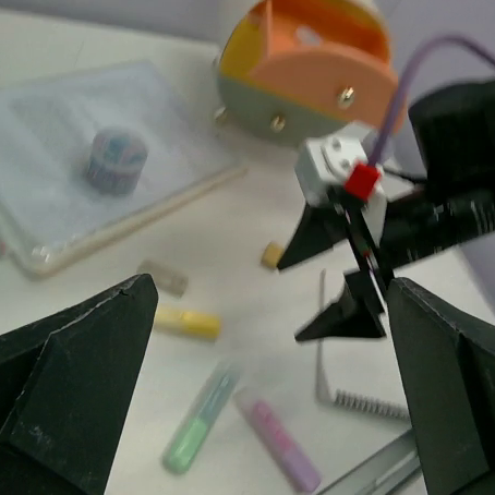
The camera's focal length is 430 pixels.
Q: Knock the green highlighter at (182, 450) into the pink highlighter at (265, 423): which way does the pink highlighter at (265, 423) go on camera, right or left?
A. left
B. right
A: B
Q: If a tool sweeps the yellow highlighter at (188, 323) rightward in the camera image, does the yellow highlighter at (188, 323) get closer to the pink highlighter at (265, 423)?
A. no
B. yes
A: B
